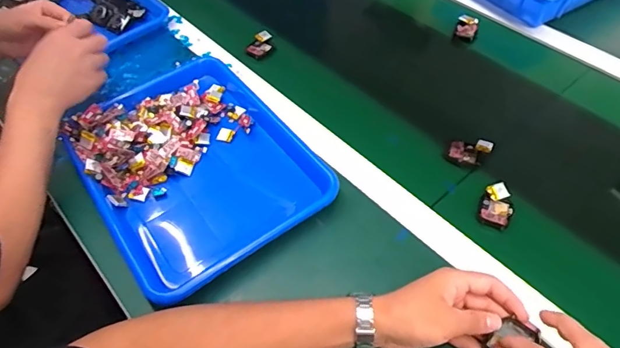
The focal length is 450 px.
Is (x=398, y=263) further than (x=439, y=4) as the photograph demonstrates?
No

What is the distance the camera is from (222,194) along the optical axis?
56.6 centimetres

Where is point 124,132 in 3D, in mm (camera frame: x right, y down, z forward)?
(-243, -54, 588)

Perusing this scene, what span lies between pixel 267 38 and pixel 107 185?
0.35 metres

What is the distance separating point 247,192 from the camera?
566mm

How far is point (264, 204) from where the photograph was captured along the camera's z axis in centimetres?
55.5

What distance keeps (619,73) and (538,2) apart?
0.17 m

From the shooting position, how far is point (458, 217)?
1.762ft

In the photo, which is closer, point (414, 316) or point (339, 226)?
point (414, 316)

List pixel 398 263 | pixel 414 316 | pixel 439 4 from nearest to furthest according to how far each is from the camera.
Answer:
1. pixel 414 316
2. pixel 398 263
3. pixel 439 4

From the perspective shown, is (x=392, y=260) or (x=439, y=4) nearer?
(x=392, y=260)

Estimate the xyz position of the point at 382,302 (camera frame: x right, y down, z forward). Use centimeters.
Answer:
(6.6, 11.8, 40.9)

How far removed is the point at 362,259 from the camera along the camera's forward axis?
1.681ft

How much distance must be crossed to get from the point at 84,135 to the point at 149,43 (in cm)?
25.0

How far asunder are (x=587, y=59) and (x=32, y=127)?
29.92 inches

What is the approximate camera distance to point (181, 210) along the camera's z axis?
0.55 metres

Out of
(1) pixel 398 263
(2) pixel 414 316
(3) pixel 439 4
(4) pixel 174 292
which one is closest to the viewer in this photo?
(2) pixel 414 316

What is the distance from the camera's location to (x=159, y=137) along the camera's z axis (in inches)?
23.33

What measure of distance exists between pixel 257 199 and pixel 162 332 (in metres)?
0.21

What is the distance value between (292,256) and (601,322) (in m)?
0.35

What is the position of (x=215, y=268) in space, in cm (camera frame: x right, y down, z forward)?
(-10.0, 10.0, 47.3)

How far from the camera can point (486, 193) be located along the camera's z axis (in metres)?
0.54

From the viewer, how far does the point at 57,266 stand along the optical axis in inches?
26.43
